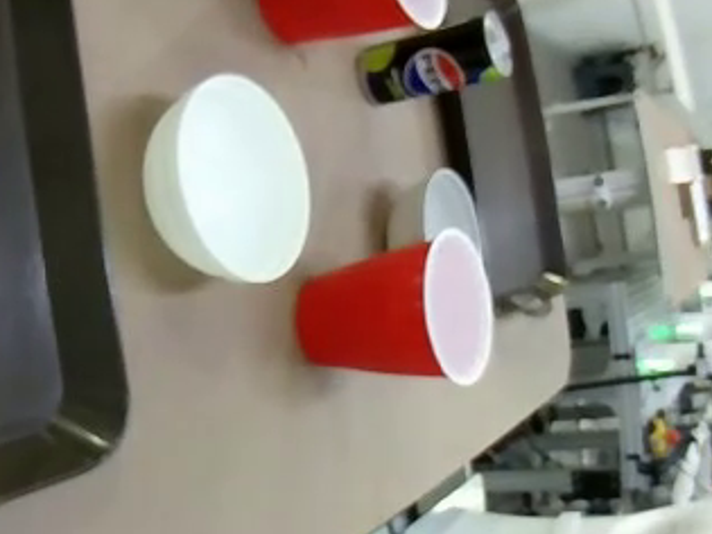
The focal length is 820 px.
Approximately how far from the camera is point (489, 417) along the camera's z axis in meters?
0.812

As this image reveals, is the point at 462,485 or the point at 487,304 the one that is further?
the point at 462,485

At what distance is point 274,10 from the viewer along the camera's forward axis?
53.1 centimetres

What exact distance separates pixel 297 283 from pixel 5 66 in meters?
0.250

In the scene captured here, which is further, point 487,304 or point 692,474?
point 692,474

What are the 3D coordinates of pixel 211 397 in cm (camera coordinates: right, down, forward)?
(-8.2, 7.5, 46.1)

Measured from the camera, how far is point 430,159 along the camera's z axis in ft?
2.448

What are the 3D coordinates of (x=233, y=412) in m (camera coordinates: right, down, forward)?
(-0.071, 0.086, 0.476)

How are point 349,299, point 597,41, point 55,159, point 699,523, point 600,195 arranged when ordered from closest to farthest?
point 55,159 → point 349,299 → point 699,523 → point 600,195 → point 597,41

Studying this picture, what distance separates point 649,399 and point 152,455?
2275 millimetres

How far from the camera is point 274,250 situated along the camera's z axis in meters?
0.449

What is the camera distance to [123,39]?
16.99 inches

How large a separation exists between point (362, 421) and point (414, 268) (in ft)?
0.562

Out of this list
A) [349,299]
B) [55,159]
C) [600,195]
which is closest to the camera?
[55,159]

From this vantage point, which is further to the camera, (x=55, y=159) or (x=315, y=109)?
(x=315, y=109)

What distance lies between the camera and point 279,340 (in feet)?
1.709

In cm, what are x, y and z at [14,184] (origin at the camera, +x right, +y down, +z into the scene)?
(-15.7, -4.0, 35.6)

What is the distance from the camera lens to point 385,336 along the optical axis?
0.488m

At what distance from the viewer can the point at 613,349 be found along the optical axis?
8.297 ft

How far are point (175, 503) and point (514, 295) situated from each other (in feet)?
1.730

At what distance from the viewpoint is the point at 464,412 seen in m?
0.758

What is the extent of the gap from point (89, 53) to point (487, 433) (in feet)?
1.830

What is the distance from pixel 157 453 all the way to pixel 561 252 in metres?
0.700
